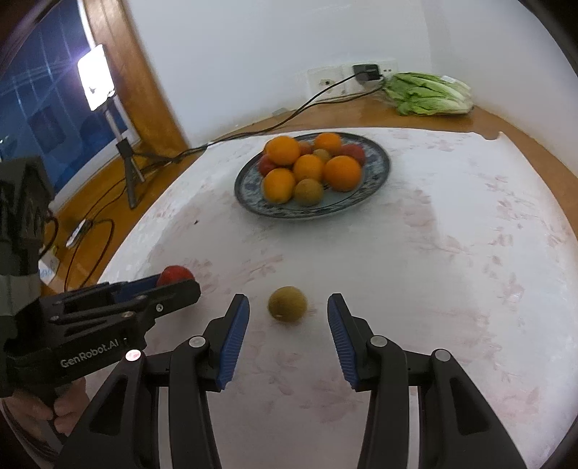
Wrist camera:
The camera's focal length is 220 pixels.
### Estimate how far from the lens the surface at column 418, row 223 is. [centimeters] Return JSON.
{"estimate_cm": 16.8}

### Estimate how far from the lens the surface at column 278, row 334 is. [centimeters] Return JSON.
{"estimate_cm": 14.0}

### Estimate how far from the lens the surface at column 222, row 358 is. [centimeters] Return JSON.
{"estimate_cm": 7.0}

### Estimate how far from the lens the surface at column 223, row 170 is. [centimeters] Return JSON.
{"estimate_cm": 32.3}

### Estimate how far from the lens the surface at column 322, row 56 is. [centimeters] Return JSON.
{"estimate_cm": 39.5}

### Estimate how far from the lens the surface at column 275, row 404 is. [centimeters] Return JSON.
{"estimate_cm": 10.9}

